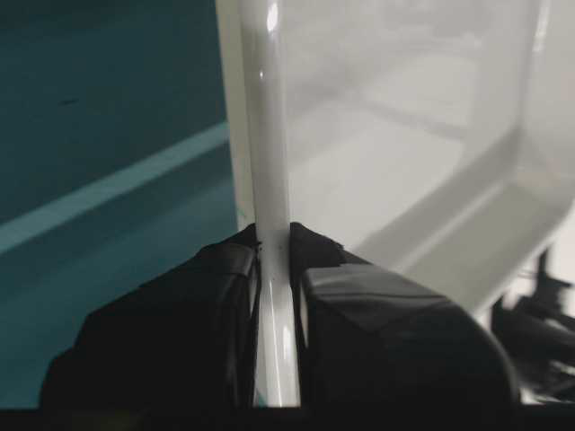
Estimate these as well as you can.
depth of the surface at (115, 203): 28.9 centimetres
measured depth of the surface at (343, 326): 9.1 centimetres
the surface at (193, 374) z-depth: 7.6 centimetres
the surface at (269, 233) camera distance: 14.3 centimetres
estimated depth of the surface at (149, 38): 27.6 centimetres
